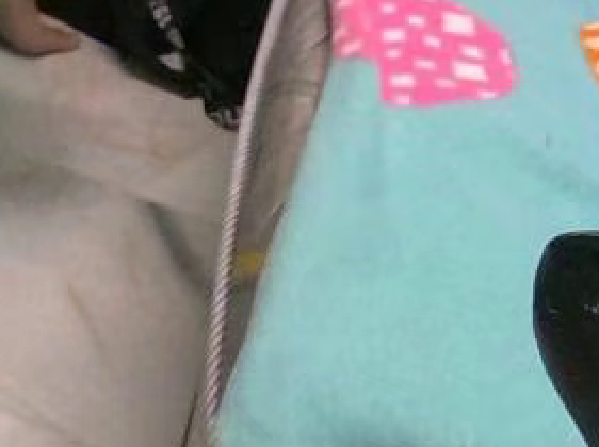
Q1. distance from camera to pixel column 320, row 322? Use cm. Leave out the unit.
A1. 30.2

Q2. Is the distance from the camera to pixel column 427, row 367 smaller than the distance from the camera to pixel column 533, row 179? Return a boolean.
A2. True

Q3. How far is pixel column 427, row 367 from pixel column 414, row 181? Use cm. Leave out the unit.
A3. 10.4

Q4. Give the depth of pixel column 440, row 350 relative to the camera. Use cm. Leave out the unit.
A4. 30.7

